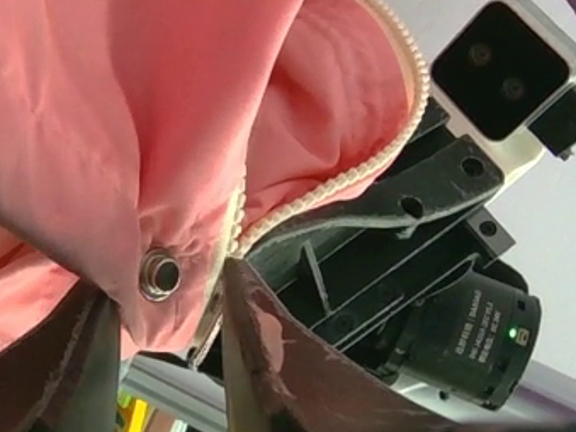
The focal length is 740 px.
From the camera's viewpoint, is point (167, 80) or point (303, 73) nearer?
point (167, 80)

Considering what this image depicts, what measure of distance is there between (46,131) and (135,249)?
2.9 cm

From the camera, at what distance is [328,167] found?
18.7cm

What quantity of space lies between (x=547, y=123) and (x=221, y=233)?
0.606ft

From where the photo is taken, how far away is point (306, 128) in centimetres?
18.7

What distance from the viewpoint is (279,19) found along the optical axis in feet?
0.40

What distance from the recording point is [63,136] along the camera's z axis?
0.11 metres

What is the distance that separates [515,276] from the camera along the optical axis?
34.8 centimetres

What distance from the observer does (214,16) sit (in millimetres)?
120

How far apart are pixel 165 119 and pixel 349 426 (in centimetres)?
6.7

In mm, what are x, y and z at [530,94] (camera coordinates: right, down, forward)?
(89, -46, 287)

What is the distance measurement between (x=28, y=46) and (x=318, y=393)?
6.2cm

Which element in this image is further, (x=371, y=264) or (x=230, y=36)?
(x=371, y=264)

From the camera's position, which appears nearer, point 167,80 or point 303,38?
point 167,80

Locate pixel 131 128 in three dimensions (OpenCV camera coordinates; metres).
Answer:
(-0.027, -0.015, 0.122)

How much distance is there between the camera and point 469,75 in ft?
0.96

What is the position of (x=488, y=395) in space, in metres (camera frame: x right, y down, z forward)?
(0.084, 0.077, 0.334)

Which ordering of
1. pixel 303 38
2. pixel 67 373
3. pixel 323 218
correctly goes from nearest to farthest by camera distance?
1. pixel 67 373
2. pixel 303 38
3. pixel 323 218

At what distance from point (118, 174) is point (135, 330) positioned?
3.4 cm

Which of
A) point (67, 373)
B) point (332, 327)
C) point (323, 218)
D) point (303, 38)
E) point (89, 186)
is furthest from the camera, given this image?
point (332, 327)

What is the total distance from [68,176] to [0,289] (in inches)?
2.73

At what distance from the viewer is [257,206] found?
0.18m

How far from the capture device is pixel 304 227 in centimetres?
19.9
